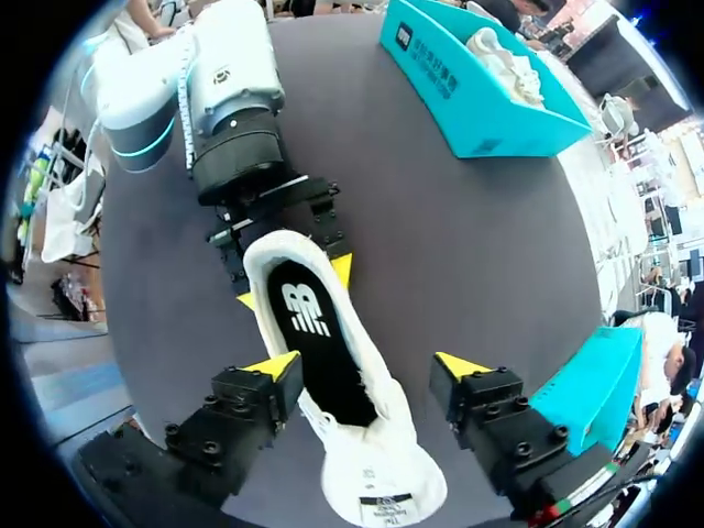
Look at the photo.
From the lens, the black insole at (314, 341) is about 8in away.
The distance between the lens and the spot at (199, 256) is 9in.
The Euclidean distance from the spot at (361, 196) to the black insole at (314, 341) measures 7in.
From where the picture was taken, the spot at (228, 332) is about 9in away.
The camera sees the spot at (347, 207) at a depth of 11in.
